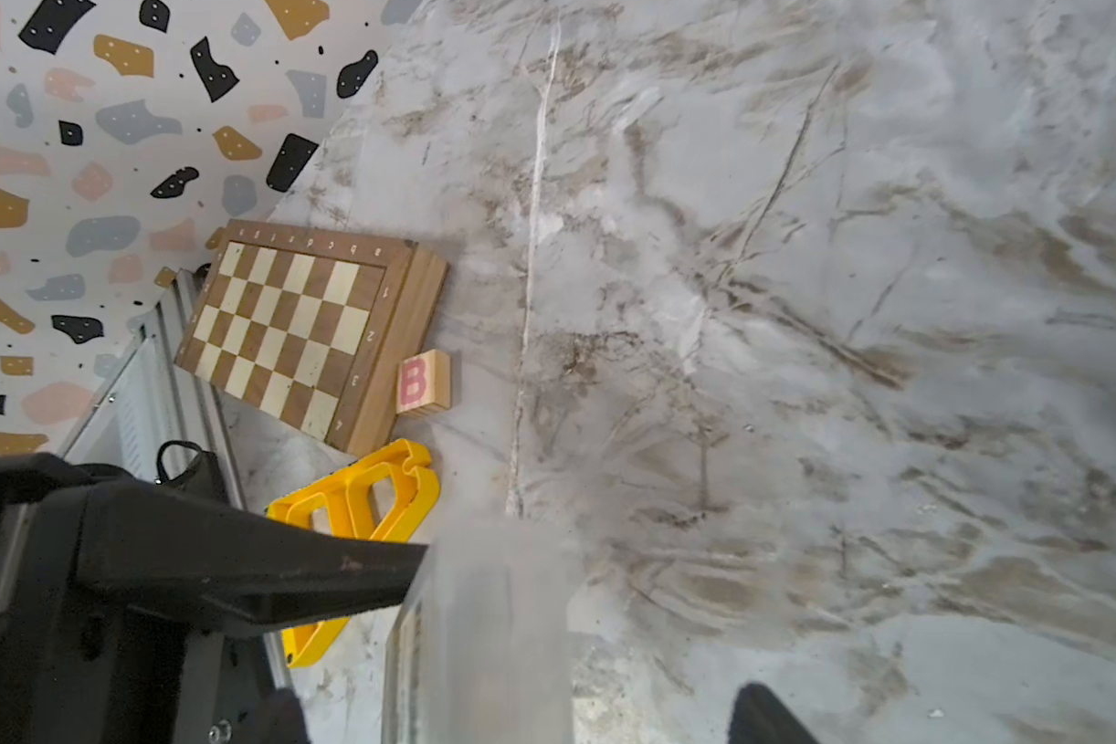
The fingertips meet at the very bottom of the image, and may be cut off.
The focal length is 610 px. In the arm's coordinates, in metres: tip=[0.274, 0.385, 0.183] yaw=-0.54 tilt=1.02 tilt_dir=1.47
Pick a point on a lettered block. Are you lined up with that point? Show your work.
Lettered block: pixel (423, 382)
Going straight down, the gripper lands at: (781, 690)
Error right in the image ≈ -0.165 m
Error up in the image ≈ 0.140 m
Image right, in the arm's axes = (cos(yaw), sin(yaw)) = (cos(-0.54), sin(-0.54)) = (0.858, -0.514)
Image up, in the arm's axes = (-sin(yaw), cos(yaw)) = (0.514, 0.858)
Move = error right * image right + error up * image up = -0.165 * (0.858, -0.514) + 0.140 * (0.514, 0.858) = (-0.070, 0.205) m
Goal = tip + move = (0.274, 0.385) + (-0.070, 0.205) = (0.204, 0.590) m
Length of the move = sqrt((-0.070)^2 + 0.205^2) = 0.217 m
Lined up (within 0.02 m)? 0.217 >= 0.02, so no
